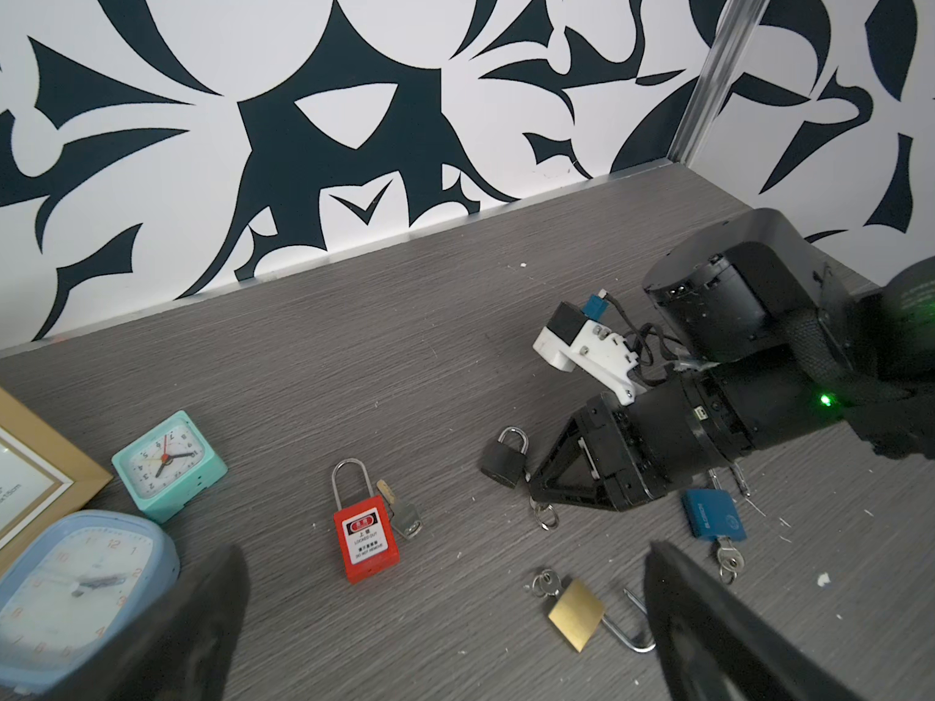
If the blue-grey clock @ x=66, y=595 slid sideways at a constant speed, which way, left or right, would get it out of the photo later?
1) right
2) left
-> 1)
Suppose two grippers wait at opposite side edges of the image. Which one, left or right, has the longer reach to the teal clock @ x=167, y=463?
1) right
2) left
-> 1)
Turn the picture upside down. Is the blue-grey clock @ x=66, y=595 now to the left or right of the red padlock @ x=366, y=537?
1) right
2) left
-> 1)
